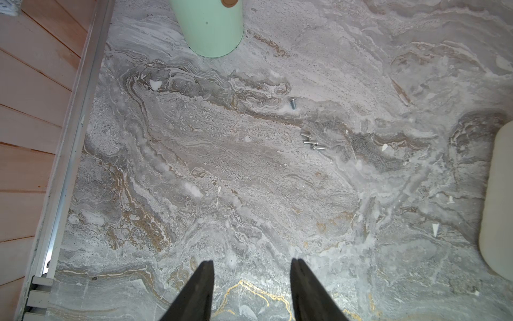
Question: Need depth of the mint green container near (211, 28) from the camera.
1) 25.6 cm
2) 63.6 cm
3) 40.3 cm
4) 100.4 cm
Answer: 1) 25.6 cm

